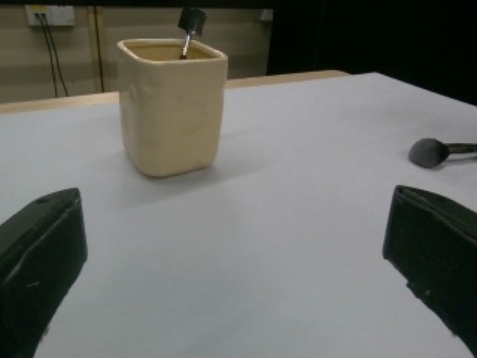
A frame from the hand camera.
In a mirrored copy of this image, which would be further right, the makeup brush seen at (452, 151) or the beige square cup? The beige square cup.
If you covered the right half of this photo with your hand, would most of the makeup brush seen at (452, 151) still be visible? No.
